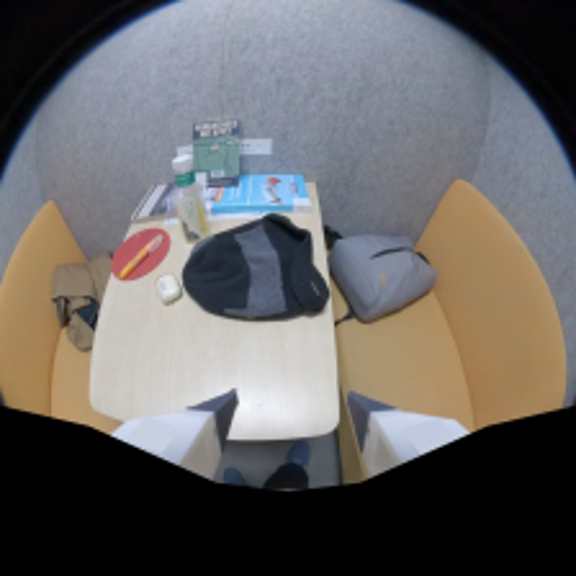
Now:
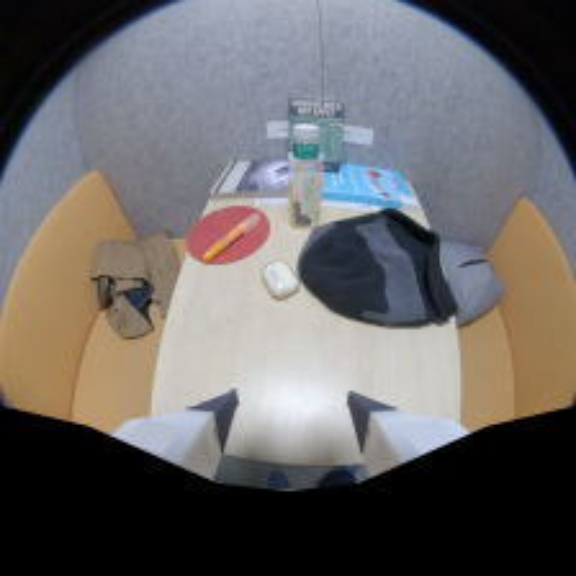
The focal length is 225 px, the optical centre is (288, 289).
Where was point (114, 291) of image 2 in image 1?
[70, 310]
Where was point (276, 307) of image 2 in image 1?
[165, 311]
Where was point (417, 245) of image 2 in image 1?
[292, 244]
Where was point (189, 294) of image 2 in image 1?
[110, 306]
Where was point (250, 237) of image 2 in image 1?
[154, 255]
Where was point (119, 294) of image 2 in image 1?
[74, 312]
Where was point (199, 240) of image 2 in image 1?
[120, 261]
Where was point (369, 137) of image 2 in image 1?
[267, 147]
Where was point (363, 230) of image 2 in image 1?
[241, 237]
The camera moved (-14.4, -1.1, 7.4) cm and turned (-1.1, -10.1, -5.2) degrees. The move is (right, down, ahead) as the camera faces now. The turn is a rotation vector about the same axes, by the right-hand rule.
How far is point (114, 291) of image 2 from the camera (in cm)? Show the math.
Match in image 1: (70, 310)
Lens distortion: too large to triangulate
Depth ~ 61.1 cm
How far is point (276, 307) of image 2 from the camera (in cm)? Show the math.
Match in image 1: (165, 311)
Lens distortion: too large to triangulate
Depth ~ 33.2 cm
